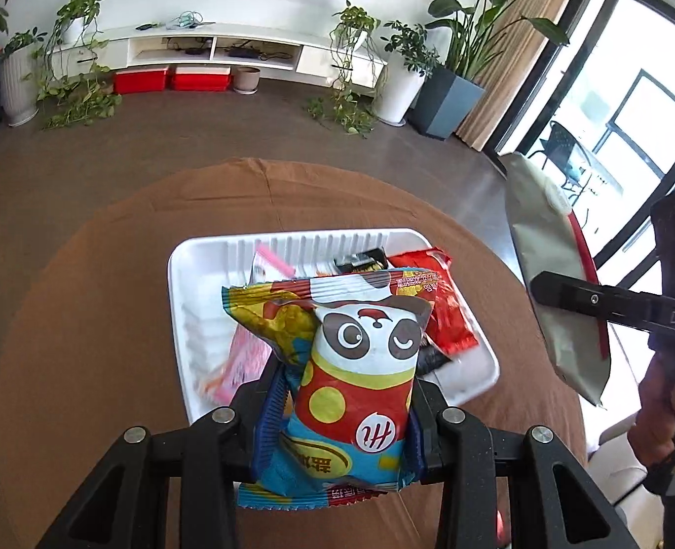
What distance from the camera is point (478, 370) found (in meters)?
0.286

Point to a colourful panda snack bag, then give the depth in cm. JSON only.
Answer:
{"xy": [347, 369], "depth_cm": 8.1}

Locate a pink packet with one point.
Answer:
(243,364)

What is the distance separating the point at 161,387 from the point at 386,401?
0.708 ft

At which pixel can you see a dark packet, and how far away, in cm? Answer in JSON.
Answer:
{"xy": [357, 262], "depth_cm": 33.4}

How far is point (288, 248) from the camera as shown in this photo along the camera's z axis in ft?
1.008

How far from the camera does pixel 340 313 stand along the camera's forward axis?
9.1 cm

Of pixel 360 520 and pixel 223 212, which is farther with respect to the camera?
pixel 223 212

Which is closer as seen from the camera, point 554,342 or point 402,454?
point 402,454

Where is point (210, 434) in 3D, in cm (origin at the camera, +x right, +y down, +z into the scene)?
(-3.3, 4.1, 6.5)

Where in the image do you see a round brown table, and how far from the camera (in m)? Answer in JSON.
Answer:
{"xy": [100, 309], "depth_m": 0.222}

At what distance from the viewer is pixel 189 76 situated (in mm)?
1402

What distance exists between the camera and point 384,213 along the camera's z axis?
1.506ft

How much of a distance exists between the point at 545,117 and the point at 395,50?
4.859 feet

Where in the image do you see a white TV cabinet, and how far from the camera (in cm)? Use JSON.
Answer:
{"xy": [219, 48], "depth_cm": 140.7}

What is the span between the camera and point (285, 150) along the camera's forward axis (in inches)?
54.40

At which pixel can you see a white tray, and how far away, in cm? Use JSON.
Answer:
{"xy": [184, 280], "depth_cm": 25.6}

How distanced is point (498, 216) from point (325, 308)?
2011 mm

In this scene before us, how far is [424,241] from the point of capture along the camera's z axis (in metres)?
0.361

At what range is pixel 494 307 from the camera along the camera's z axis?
41.2 cm

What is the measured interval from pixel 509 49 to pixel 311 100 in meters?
1.728

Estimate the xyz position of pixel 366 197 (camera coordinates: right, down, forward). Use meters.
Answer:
(0.046, -0.122, 0.467)

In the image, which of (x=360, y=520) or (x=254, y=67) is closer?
(x=360, y=520)
